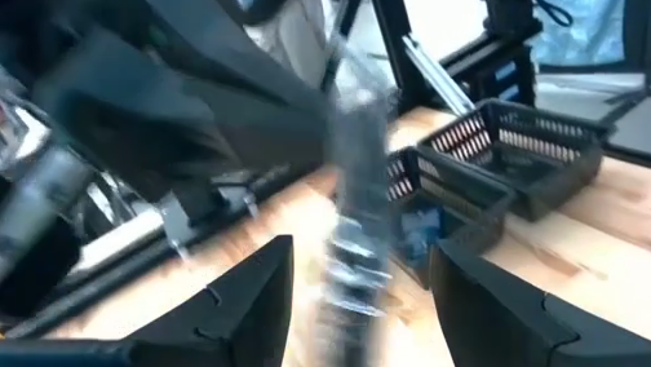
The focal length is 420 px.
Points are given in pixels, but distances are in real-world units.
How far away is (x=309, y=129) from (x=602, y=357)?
0.264 ft

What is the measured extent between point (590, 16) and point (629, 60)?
0.275 metres

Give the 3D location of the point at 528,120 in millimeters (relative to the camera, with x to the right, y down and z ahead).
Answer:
(218, -67, 447)

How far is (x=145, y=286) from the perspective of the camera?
1.747 feet

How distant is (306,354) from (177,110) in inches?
11.50

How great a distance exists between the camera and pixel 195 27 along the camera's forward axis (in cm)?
12.7

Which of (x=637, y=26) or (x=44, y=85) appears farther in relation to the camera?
(x=637, y=26)

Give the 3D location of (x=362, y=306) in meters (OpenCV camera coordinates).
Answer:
(0.009, 0.029, 0.099)

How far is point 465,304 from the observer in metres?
0.084

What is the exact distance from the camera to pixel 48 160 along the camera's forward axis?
0.129 m

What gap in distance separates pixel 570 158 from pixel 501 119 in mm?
92

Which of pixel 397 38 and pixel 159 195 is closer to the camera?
pixel 159 195

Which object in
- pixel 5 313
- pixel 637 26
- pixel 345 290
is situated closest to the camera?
pixel 345 290

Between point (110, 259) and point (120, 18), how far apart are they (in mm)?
539

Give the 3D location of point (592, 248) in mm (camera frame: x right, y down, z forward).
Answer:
(218, 53, 337)

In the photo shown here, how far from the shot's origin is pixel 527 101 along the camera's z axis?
75.9 centimetres

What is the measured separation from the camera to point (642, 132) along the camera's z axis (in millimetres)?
1679

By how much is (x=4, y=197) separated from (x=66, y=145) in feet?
0.076

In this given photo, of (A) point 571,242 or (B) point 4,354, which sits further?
(A) point 571,242

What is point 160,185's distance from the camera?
0.142 m

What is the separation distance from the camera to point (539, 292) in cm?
7.3

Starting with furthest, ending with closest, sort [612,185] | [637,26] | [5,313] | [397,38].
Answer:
1. [637,26]
2. [397,38]
3. [612,185]
4. [5,313]

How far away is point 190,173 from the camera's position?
14.3 centimetres
